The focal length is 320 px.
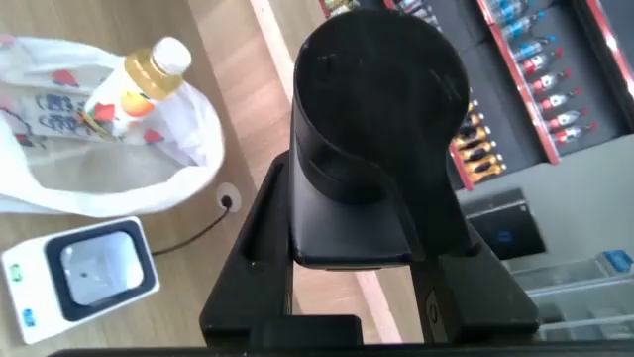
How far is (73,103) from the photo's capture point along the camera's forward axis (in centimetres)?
40.8

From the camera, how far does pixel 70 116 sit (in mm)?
401

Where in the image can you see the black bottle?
(376,149)

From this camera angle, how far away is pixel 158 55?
37.7 centimetres

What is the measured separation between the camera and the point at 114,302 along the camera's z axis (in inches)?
13.96

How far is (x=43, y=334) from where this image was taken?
0.314 metres

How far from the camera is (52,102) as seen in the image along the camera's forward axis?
38.7cm

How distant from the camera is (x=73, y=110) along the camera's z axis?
406 mm

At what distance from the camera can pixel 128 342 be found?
14.43 inches

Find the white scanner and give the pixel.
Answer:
[85, 273]
